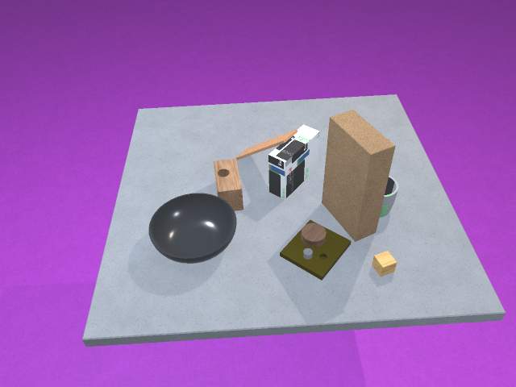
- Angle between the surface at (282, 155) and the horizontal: 1°
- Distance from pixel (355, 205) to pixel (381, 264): 0.13 m
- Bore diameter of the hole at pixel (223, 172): 0.03 m
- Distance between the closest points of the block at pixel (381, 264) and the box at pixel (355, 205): 0.07 m
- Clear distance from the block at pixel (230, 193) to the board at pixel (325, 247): 0.15 m
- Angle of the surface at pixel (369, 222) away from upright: 0°
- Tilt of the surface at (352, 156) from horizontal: 90°
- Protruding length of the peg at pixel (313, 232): 0.02 m
